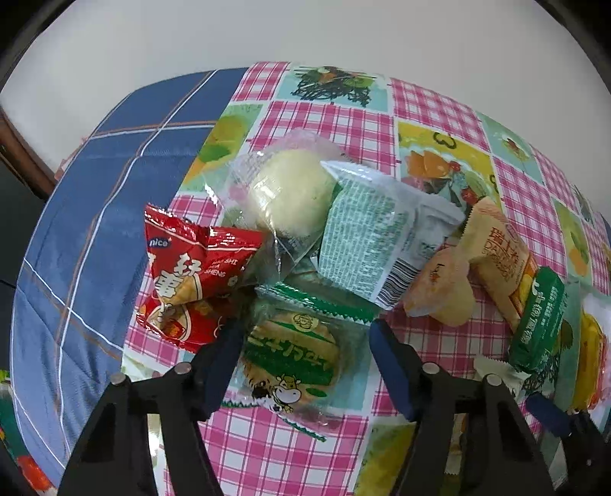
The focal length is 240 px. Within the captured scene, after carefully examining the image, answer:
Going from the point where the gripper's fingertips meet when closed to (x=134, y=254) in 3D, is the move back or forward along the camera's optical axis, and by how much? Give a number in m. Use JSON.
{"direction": "forward", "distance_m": 0.019}

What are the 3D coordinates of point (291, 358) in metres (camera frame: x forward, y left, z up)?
(0.108, 0.006, -0.047)

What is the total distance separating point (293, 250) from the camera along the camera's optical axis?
4.81 inches

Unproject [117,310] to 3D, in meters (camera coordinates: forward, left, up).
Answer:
(0.134, 0.143, -0.037)

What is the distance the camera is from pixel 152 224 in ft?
0.349

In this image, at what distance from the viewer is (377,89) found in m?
0.197

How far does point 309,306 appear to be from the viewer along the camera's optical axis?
0.129 meters

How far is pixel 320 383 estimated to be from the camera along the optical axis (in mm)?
104

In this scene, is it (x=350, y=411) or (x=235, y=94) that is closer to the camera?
(x=350, y=411)

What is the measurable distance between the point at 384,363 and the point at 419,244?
0.053 meters

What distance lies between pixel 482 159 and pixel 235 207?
0.244m

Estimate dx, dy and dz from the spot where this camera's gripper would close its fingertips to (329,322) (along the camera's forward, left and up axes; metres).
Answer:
(0.004, -0.015, -0.001)

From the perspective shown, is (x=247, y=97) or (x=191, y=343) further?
(x=247, y=97)

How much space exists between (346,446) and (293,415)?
39 millimetres

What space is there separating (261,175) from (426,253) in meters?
0.086

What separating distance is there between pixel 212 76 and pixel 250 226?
0.310 m

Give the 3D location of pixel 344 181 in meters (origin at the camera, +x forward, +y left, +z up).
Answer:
(0.097, -0.017, 0.035)

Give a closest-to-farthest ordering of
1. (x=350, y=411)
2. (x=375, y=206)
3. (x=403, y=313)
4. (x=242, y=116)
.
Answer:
(x=375, y=206) < (x=350, y=411) < (x=403, y=313) < (x=242, y=116)

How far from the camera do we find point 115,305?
5.33 inches

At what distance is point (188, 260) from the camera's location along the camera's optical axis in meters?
0.105

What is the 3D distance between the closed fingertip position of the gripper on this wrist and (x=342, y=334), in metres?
0.024

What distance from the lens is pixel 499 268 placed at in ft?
0.376

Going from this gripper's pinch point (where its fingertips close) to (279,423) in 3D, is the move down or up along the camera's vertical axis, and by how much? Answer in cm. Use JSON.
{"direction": "down", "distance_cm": 5.9}

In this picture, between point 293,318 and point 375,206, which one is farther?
point 293,318

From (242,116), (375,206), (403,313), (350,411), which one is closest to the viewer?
(375,206)

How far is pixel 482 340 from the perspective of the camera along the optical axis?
128 mm

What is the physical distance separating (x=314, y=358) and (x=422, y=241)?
74 millimetres
